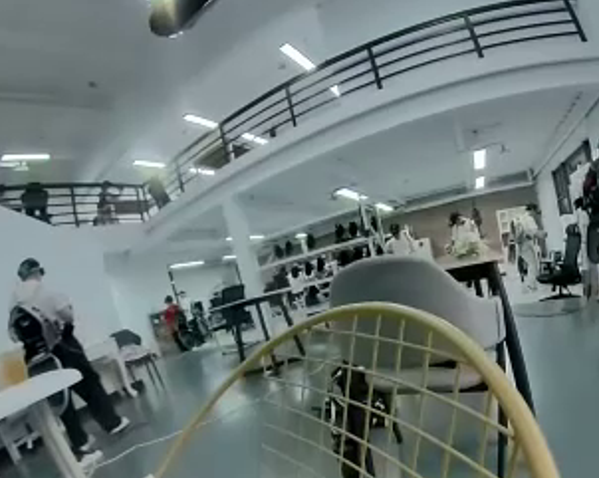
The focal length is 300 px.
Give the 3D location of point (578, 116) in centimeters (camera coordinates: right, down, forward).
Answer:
(385.3, -216.2, 342.0)

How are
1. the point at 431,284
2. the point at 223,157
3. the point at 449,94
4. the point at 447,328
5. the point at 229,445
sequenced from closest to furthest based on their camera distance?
the point at 447,328, the point at 431,284, the point at 229,445, the point at 449,94, the point at 223,157

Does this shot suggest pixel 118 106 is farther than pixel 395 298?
Yes

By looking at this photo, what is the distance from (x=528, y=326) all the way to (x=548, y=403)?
53.15 inches

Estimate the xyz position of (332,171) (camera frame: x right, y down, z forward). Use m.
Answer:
(0.495, -1.077, 4.948)

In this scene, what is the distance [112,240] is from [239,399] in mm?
4122

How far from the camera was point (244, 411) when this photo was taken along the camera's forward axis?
1845 millimetres

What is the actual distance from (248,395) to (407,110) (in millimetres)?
3255

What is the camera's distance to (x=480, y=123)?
3.98 metres

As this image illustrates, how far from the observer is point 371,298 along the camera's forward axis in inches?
23.61

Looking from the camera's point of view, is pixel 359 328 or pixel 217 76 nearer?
pixel 359 328

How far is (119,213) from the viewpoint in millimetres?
5540

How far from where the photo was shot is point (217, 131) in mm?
5255

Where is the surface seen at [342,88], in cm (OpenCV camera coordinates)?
(49.6, -201.6, 405.0)

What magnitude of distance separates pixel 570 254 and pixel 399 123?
9.135ft

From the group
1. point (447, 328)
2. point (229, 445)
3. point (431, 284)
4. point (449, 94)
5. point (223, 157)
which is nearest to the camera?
point (447, 328)

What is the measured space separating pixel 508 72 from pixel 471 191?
3.78 meters

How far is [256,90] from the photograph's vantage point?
6567 millimetres

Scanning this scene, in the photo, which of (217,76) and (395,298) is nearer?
(395,298)

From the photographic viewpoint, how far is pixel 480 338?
1.855 ft

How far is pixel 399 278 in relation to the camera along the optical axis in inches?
22.32

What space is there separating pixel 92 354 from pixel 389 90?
13.927 feet

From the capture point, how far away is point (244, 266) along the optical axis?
4.51 meters
